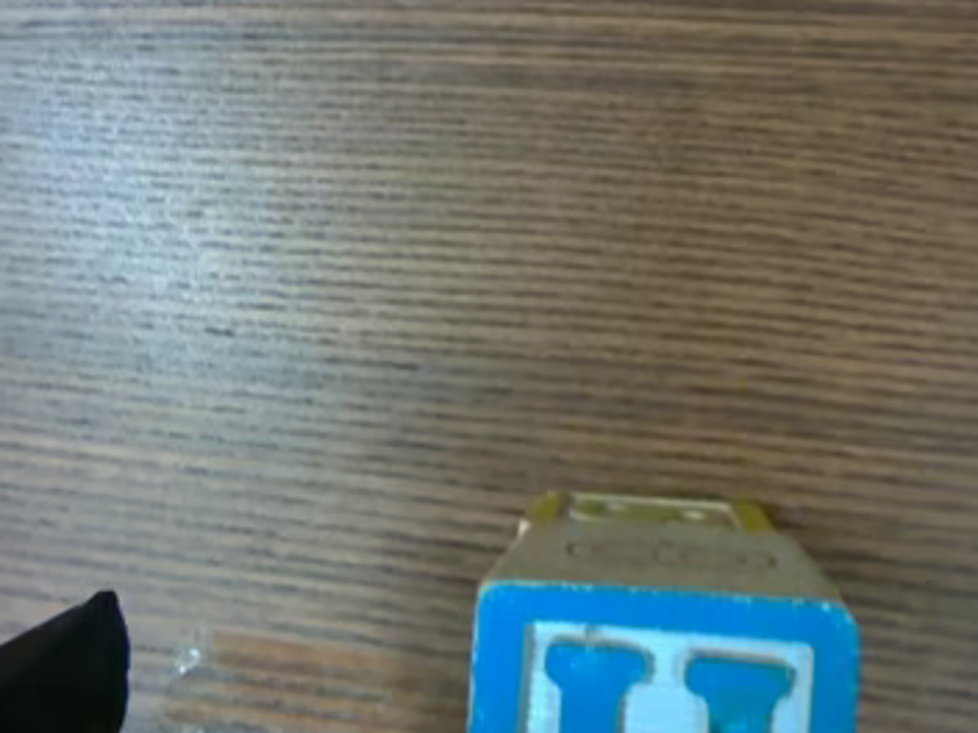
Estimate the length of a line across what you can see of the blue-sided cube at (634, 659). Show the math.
Physical size ≈ 3.0 cm
Edges: (473, 659), (859, 659)
Apparent size = 859 - 473 = 386 px
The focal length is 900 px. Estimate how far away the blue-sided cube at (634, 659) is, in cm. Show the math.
Distance = focal length * physical size / apparent size = 900 * 3.0 / 386 = 7.0 cm
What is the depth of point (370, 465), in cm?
13.5
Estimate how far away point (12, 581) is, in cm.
14.0
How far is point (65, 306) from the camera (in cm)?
14.1
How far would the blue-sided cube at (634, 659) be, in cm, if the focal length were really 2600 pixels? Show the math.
Distance = focal length * physical size / apparent size = 2600 * 3.0 / 386 = 20.2 cm
